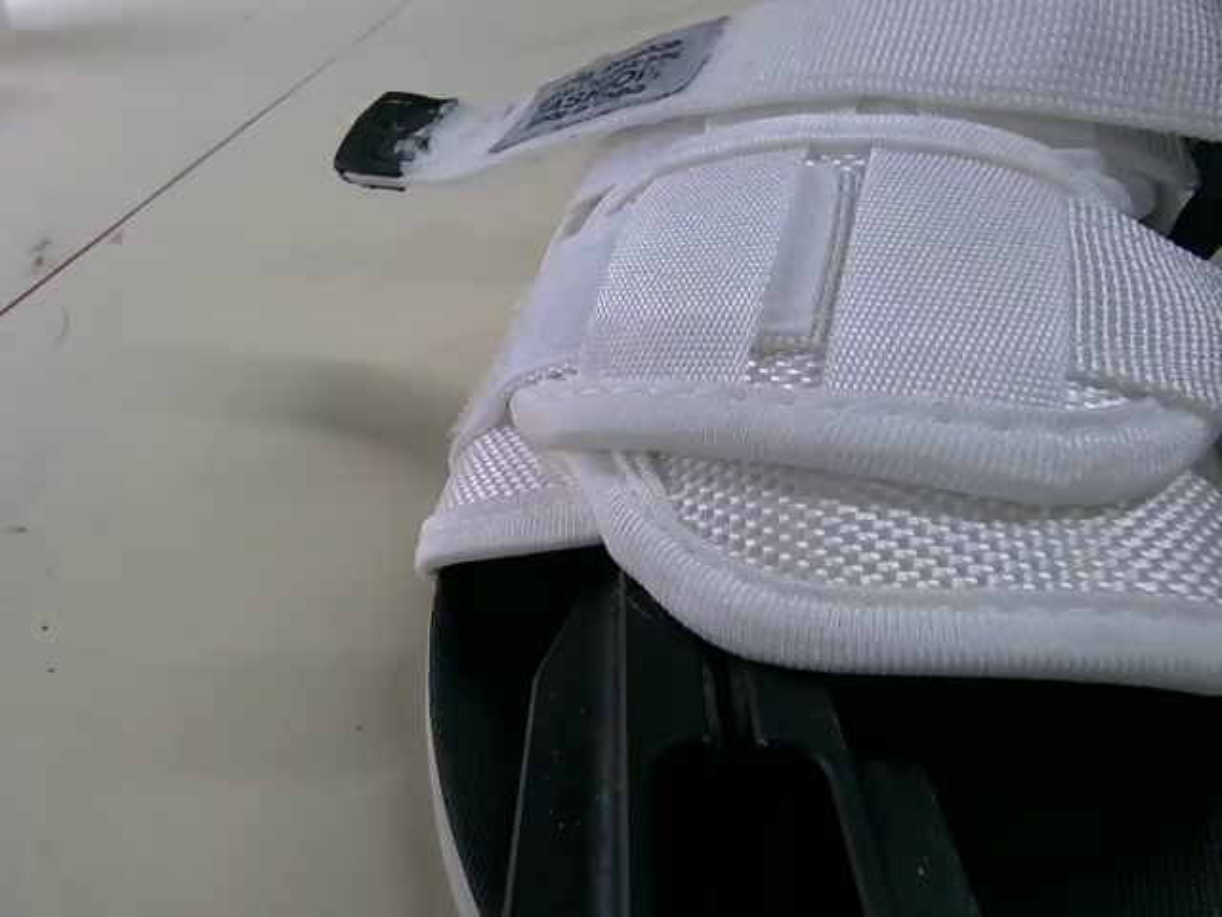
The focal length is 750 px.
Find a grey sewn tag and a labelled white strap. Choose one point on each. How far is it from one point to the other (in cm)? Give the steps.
Grey sewn tag: at (652, 71), depth ≈ 9.9 cm
Labelled white strap: at (951, 304), depth ≈ 6.8 cm
Gap across the image ≈ 4.6 cm
Depth gap = 9.9 - 6.8 = 3.1 cm
Straight-line distance = sqrt(gap across the image^2 + depth gap^2) = sqrt(4.6^2 + 3.1^2) = 5.5 cm
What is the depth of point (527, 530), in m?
0.08
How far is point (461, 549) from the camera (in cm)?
8.2
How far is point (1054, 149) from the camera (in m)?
0.08
